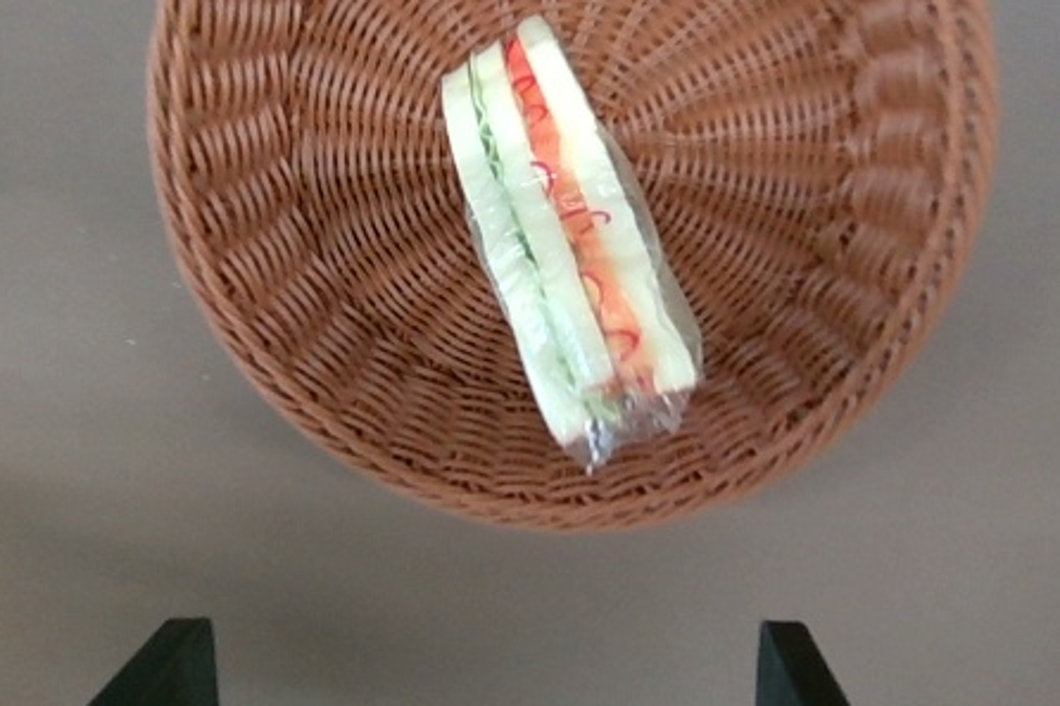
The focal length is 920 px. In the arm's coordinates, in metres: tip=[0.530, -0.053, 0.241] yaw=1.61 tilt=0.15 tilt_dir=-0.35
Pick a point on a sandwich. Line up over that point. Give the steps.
Sandwich: at (569, 243)
Where the gripper would land: (541, 396)
Gap right in the picture ≈ 0.007 m
Gap up in the picture ≈ 0.040 m
Picture right, in the arm's axes = (cos(yaw), sin(yaw)) = (cos(1.61), sin(1.61)) = (-0.039, 0.999)
Picture up, in the arm's axes = (-sin(yaw), cos(yaw)) = (-0.999, -0.039)
Move = gap right × picture right + gap up × picture up = 0.007 × (-0.039, 0.999) + 0.040 × (-0.999, -0.039) = (-0.040, 0.005) m
New position = tip + move = (0.530, -0.053) + (-0.040, 0.005) = (0.490, -0.048) m
Length of the move = √((-0.040)² + 0.005²) = 0.040 m
Lined up before moving (within 0.02 m)? 0.040 ≥ 0.02, so no
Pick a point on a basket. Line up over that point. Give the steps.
Basket: at (269, 67)
Where the gripper would land: (541, 396)
Gap right in the picture ≈ -0.111 m
Gap up in the picture ≈ 0.093 m
Picture right, in the arm's axes = (cos(yaw), sin(yaw)) = (cos(1.61), sin(1.61)) = (-0.039, 0.999)
Picture up, in the arm's axes = (-sin(yaw), cos(yaw)) = (-0.999, -0.039)
Move = gap right × picture right + gap up × picture up = -0.111 × (-0.039, 0.999) + 0.093 × (-0.999, -0.039) = (-0.089, -0.115) m
New position = tip + move = (0.530, -0.053) + (-0.089, -0.115) = (0.441, -0.168) m
Length of the move = √((-0.089)² + (-0.115)²) = 0.145 m
Lined up before moving (within 0.02 m)? 0.145 ≥ 0.02, so no
